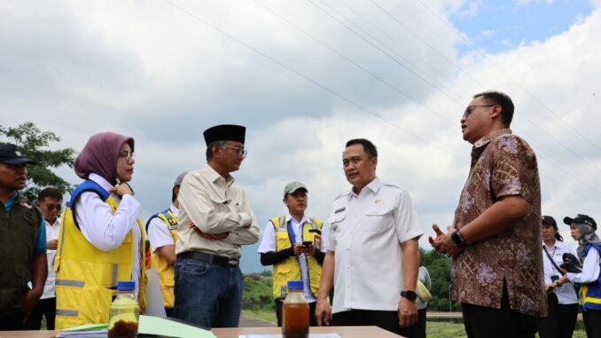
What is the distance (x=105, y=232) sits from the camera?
2.78m

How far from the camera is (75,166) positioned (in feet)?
10.4

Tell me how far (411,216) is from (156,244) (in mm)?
2564

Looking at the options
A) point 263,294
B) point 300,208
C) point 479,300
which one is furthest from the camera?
point 263,294

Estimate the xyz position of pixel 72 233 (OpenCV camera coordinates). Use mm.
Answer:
(-1256, 356, 2871)

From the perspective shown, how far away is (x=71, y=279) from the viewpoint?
2777 millimetres

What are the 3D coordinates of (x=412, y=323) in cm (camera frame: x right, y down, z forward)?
(74, 101, 343)

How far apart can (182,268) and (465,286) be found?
182cm

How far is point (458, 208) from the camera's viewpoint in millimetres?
3041

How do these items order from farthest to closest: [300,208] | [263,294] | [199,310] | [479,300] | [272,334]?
[263,294], [300,208], [199,310], [479,300], [272,334]

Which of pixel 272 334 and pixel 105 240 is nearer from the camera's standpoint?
pixel 272 334

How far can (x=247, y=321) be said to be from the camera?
11.7m

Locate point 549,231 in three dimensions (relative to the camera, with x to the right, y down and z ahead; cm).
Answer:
(389, 97, 816)

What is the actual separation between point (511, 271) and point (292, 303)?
51.5 inches

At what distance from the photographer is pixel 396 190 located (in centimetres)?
382

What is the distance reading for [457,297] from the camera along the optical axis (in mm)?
2898

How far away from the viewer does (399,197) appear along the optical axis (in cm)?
374

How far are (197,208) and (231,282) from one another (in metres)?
0.57

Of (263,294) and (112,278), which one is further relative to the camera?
(263,294)

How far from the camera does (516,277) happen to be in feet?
8.73

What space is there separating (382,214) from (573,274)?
5.08 m

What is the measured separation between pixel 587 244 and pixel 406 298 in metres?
5.34

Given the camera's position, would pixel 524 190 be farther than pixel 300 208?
No
